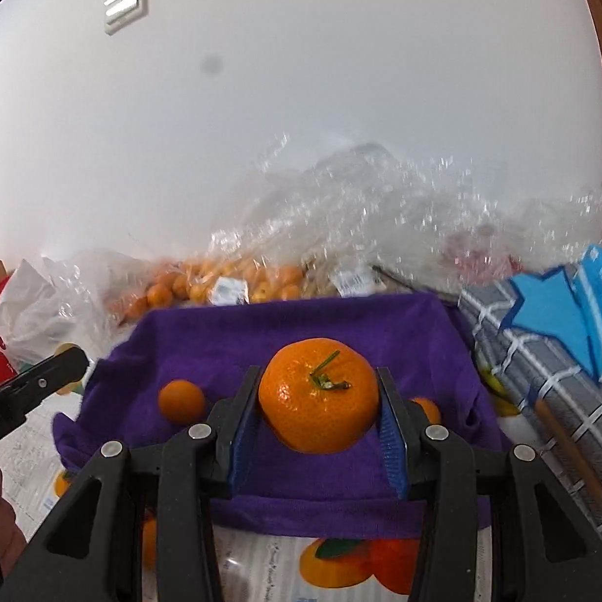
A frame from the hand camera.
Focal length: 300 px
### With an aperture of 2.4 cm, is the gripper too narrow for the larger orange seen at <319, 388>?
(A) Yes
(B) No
A

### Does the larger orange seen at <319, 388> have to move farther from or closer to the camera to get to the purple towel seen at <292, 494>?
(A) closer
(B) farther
B

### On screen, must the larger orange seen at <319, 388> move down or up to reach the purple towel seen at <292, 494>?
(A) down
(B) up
A

